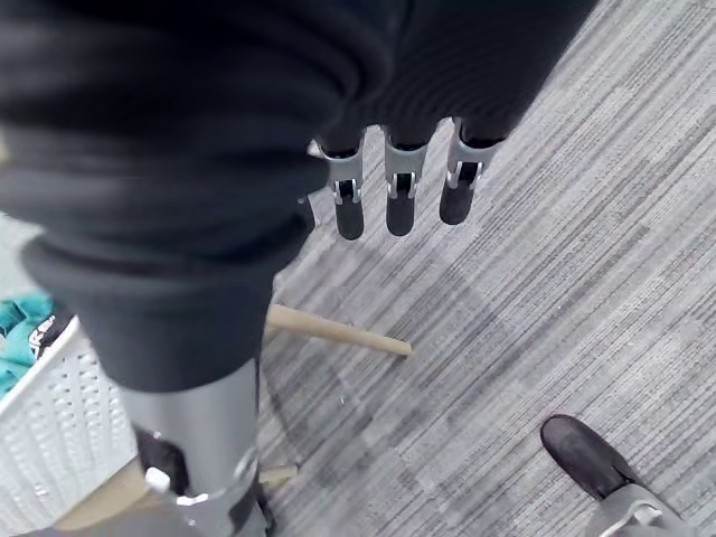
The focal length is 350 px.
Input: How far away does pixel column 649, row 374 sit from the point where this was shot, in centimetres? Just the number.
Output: 48.1
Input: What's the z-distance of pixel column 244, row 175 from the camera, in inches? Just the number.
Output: 2.0
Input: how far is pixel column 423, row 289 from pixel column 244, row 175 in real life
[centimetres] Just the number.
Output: 63.4
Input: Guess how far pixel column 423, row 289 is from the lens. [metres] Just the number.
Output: 0.662
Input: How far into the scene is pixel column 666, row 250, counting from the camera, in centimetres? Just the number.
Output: 51.0
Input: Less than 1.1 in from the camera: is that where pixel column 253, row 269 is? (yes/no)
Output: no
